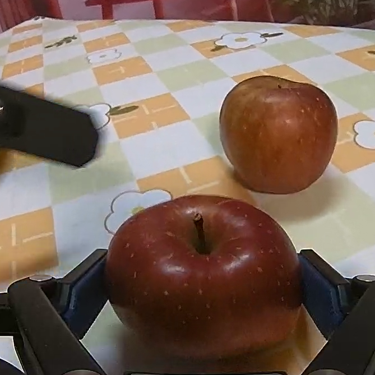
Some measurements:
Estimate the distance from the camera to the dark red apple at (203, 275). In centimeters, please. Answer in a sentence.
The estimated depth of the dark red apple at (203, 275) from the camera is 10.9 cm.
is the dark red apple at (203, 275) thinner than 3 cm across
Yes or no?
no
